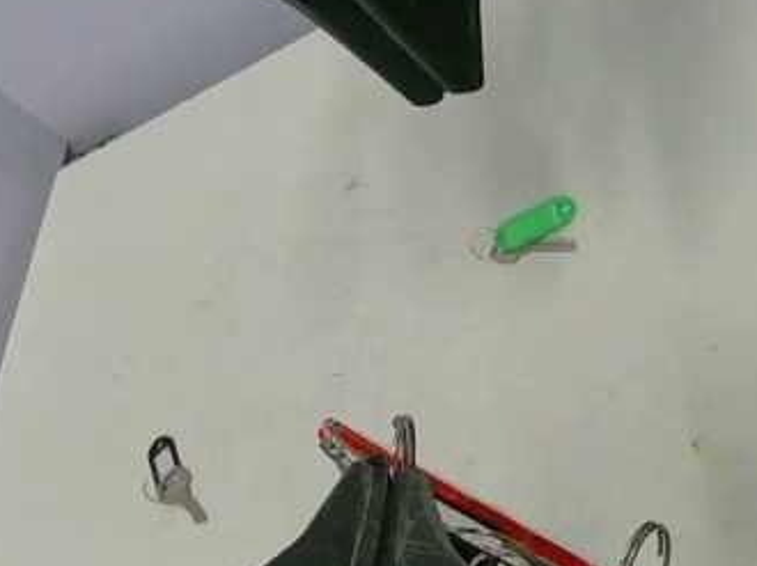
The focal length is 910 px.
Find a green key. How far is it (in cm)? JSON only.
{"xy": [540, 223], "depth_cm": 49.2}
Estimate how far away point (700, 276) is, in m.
0.43
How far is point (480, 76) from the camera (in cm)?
31.7
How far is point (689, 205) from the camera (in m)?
0.45
